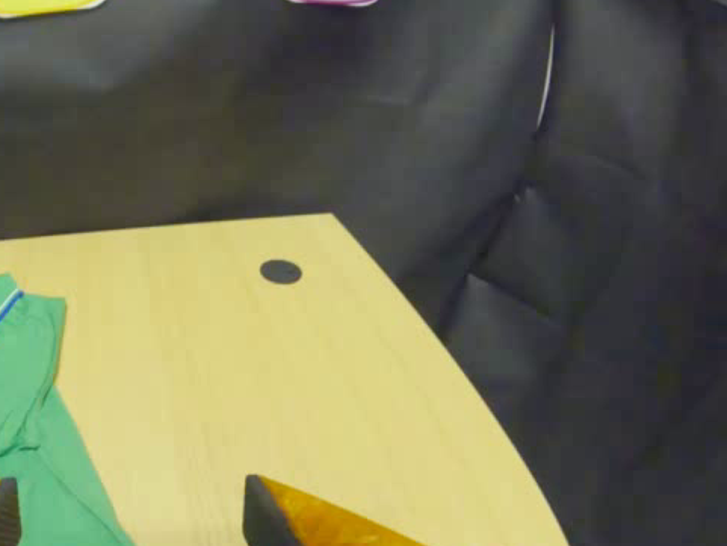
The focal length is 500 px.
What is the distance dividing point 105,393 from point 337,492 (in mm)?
236

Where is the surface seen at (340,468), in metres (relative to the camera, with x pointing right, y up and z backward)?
(-0.005, -0.184, -0.389)

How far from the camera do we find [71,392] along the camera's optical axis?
37.4cm

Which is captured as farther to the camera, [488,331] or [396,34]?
[488,331]

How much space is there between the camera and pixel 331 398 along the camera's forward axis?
458 mm

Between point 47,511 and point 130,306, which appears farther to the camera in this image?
point 130,306

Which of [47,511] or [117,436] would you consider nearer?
[47,511]

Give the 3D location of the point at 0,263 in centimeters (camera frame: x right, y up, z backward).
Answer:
(-47.0, 1.5, -50.6)

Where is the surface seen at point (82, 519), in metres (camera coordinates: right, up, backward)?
(-0.183, -0.212, -0.270)

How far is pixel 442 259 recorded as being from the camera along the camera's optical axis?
37.04 inches

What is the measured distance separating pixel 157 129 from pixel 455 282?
66.3 centimetres

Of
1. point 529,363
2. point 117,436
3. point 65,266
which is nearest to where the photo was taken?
point 117,436

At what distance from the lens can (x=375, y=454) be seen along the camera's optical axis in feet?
1.345

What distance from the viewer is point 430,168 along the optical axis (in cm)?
81.8

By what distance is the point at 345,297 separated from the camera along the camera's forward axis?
615mm

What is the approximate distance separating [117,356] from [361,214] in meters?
0.504

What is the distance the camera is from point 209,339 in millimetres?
490

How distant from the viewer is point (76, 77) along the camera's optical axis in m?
0.476

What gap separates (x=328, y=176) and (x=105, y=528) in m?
0.627

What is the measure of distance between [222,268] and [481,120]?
1.749 ft

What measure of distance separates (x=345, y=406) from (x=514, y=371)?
0.594 metres

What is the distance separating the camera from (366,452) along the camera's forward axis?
40.9cm

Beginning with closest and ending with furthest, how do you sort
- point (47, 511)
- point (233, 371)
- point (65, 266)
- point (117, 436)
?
point (47, 511) < point (117, 436) < point (233, 371) < point (65, 266)
